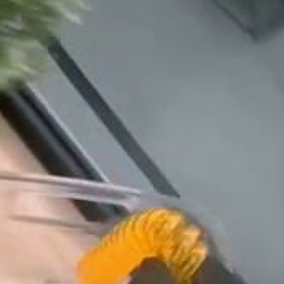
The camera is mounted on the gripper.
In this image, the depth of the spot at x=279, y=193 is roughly 7 feet.
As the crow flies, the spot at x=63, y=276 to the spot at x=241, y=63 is 7 feet.
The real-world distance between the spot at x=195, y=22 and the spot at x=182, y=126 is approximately 2 feet.
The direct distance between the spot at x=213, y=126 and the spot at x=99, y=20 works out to 2 feet.
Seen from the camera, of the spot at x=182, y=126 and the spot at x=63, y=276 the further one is the spot at x=182, y=126.
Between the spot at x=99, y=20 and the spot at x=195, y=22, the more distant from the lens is the spot at x=195, y=22.
